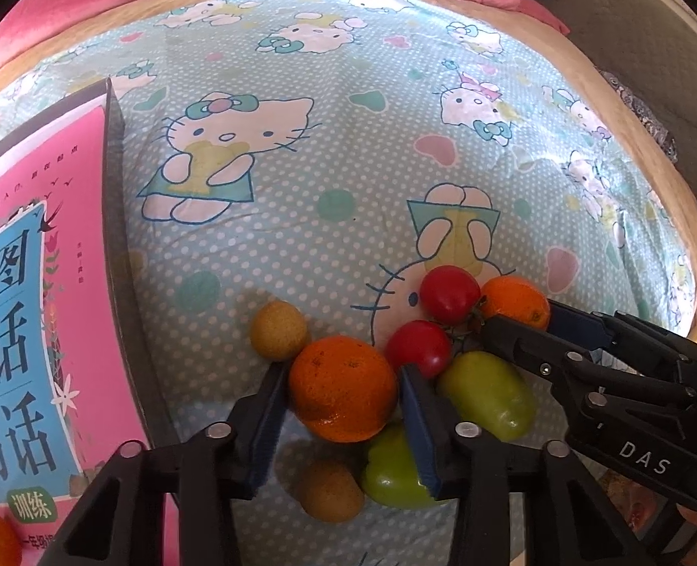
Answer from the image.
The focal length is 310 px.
(1) How far back from the lens is the large orange at (343, 400)? No need to be exact.
Solution: 10 centimetres
(2) Estimate how far from the lens the cartoon-cat bedsheet at (332, 160) is. No need to be exact.
Solution: 17 centimetres
(3) Tell which is farther away: the point at (181, 52) or the point at (112, 276).
Solution: the point at (181, 52)
(4) Camera-to-point at (95, 288) range? No need to be exact.
Solution: 11 centimetres
(5) How far back from the lens is the point at (296, 407)? No need to be exact.
Solution: 10 centimetres
(6) Can you tell me whether the point at (539, 338) or the point at (460, 200) is closer to the camera?
Solution: the point at (539, 338)
